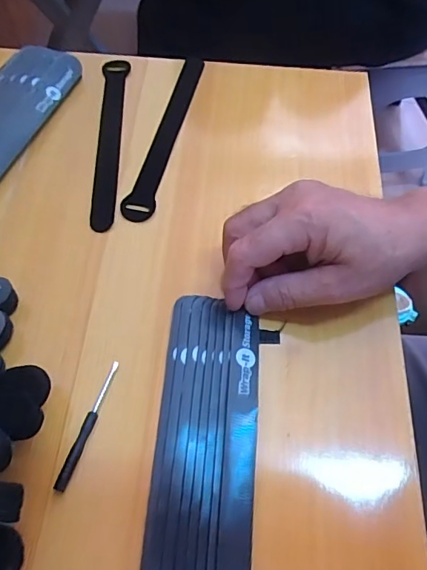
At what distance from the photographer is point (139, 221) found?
0.35 metres

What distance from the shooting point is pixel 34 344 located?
1.027 feet

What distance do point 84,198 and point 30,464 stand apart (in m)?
0.20

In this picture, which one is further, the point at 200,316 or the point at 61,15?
the point at 61,15

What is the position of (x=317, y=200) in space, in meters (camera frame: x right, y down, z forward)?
(0.063, -0.051, 0.276)

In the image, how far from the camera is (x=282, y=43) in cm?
66.8

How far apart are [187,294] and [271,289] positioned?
2.39 inches

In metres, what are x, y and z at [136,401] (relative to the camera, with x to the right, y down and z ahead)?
(-0.048, 0.073, 0.286)

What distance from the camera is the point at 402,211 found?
0.29 m

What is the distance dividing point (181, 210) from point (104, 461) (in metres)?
0.19

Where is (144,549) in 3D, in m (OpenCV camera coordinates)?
(-0.038, 0.145, 0.250)

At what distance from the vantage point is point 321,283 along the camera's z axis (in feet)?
0.93

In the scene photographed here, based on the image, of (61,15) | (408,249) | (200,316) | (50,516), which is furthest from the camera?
(61,15)

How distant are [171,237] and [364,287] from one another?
0.15 meters

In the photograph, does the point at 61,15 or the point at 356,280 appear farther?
the point at 61,15

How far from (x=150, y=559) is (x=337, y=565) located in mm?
305

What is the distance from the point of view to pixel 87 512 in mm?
256

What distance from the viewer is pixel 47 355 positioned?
0.31 meters

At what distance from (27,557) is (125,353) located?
4.79 inches

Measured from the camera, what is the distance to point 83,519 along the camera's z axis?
254mm

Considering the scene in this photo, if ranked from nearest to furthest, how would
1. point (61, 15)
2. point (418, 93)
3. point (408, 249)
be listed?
point (408, 249), point (61, 15), point (418, 93)

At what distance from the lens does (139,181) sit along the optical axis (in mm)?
371

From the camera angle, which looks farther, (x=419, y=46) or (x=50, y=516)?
(x=419, y=46)
